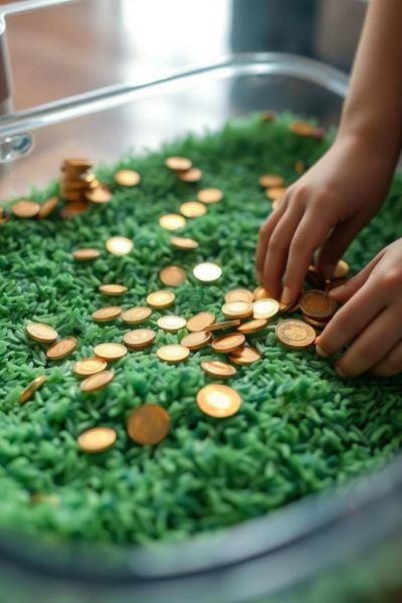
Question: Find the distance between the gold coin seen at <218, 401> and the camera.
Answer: About 65.8cm.

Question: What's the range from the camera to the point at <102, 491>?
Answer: About 62.4cm.

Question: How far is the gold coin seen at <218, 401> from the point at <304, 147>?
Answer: About 34.8cm.

